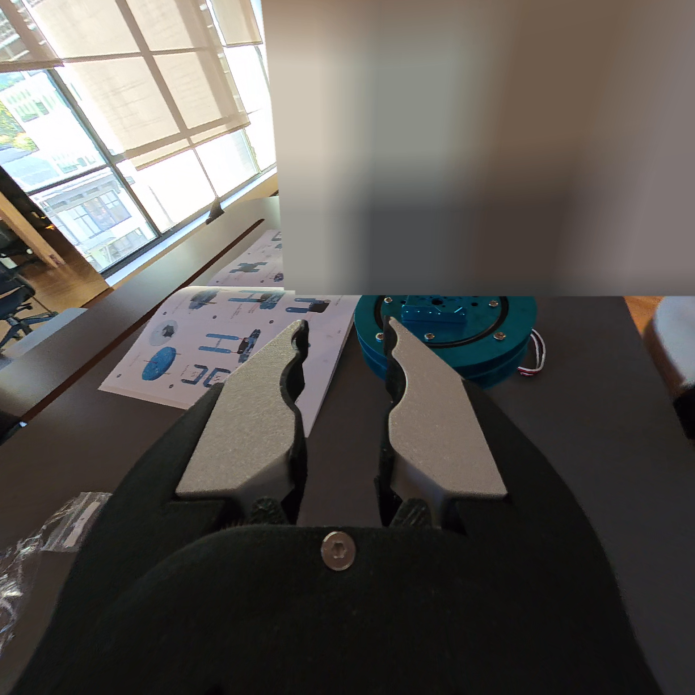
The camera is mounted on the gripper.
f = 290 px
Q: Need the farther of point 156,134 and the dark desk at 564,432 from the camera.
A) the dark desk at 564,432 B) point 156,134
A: B
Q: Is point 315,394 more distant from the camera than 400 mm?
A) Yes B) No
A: B
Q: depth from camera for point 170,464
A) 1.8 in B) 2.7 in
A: B
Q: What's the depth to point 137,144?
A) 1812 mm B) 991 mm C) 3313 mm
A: C
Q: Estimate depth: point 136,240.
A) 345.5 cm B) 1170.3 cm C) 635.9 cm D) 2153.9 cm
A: A
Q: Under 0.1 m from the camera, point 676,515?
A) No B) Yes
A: A
